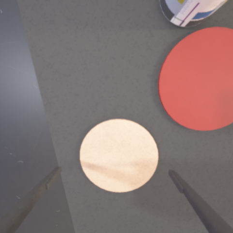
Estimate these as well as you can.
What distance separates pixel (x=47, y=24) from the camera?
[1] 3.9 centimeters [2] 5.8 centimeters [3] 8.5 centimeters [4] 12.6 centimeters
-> [4]
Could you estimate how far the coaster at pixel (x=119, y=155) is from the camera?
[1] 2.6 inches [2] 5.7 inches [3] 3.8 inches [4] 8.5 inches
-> [2]
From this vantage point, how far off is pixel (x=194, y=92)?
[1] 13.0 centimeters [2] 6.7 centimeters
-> [1]
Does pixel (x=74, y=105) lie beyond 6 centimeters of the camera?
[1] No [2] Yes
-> [2]
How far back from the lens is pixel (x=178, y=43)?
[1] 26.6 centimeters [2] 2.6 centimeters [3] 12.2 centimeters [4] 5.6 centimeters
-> [3]
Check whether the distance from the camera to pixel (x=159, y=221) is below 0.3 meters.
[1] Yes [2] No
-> [1]
